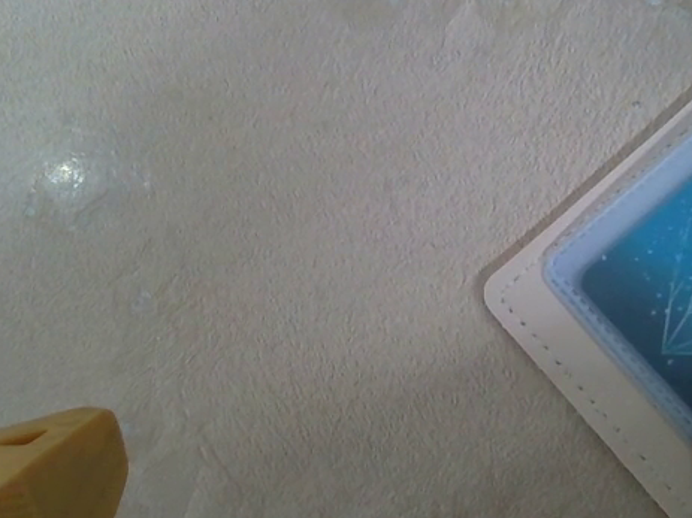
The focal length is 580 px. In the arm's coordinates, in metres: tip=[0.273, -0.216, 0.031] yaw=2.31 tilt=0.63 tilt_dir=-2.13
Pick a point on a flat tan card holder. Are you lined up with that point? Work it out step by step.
Flat tan card holder: at (586, 360)
Where the gripper would land if lowered straight down: (422, 408)
Offset right in the picture ≈ 0.031 m
Offset up in the picture ≈ 0.010 m
Picture right, in the arm's axes = (cos(yaw), sin(yaw)) = (cos(2.31), sin(2.31)) = (-0.674, 0.739)
Picture up, in the arm's axes = (-sin(yaw), cos(yaw)) = (-0.739, -0.674)
Move = offset right × picture right + offset up × picture up = 0.031 × (-0.674, 0.739) + 0.010 × (-0.739, -0.674) = (-0.028, 0.016) m
New position = tip + move = (0.273, -0.216) + (-0.028, 0.016) = (0.245, -0.200) m
Length of the move = √((-0.028)² + 0.016²) = 0.032 m
Lined up (within 0.02 m)? 0.032 ≥ 0.02, so no
